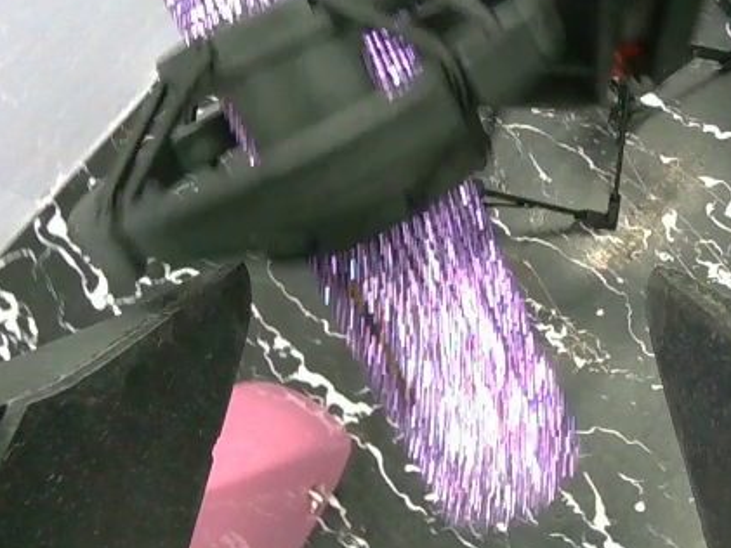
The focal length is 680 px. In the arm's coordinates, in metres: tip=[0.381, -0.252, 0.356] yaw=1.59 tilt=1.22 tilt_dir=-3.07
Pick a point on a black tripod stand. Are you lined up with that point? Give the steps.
Black tripod stand: pixel (730, 59)
Going straight down, the gripper lands at: (521, 393)
Offset right in the picture ≈ 0.162 m
Offset up in the picture ≈ 0.236 m
Picture right, in the arm's axes = (cos(yaw), sin(yaw)) = (cos(1.59), sin(1.59)) = (-0.019, 1.000)
Picture up, in the arm's axes = (-sin(yaw), cos(yaw)) = (-1.000, -0.019)
Move = offset right × picture right + offset up × picture up = 0.162 × (-0.019, 1.000) + 0.236 × (-1.000, -0.019) = (-0.239, 0.158) m
Goal = tip + move = (0.381, -0.252) + (-0.239, 0.158) = (0.142, -0.094) m
Length of the move = √((-0.239)² + 0.158²) = 0.287 m
Lined up (within 0.02 m)? 0.287 ≥ 0.02, so no
